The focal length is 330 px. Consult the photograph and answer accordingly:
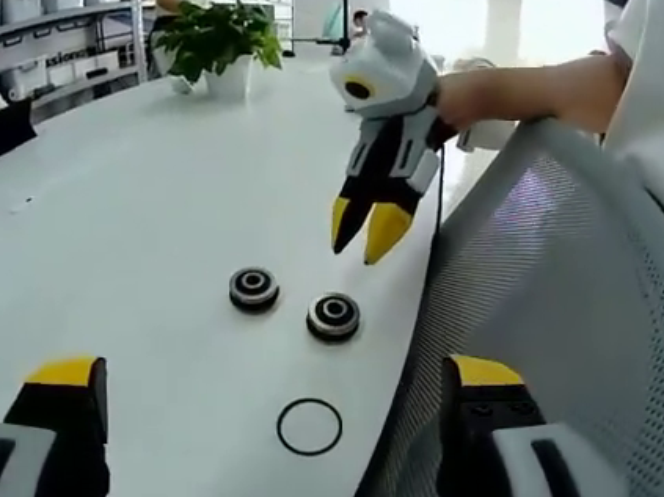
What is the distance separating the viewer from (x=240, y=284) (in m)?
0.278

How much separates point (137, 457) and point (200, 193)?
34.7cm

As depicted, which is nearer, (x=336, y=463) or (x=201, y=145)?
(x=336, y=463)

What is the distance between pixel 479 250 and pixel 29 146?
989 millimetres

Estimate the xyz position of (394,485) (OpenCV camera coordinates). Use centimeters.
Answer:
(4.8, 16.1, 18.1)

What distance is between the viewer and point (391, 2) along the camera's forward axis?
171.67 inches

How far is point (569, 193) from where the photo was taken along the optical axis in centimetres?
22.0

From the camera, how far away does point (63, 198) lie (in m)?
0.388

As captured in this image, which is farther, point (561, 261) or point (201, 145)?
point (201, 145)

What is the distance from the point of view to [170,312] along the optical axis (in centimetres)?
26.6

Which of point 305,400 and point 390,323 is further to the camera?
point 390,323

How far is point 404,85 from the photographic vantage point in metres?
0.227

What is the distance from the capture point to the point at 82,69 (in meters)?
1.682

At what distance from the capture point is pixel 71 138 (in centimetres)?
59.2

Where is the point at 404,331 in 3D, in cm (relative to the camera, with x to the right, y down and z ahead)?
(6.3, 7.2, 27.8)

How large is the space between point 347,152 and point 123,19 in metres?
2.948

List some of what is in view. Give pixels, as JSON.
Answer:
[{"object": "ring", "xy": [308, 425]}]

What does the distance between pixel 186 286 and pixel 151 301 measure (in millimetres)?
37
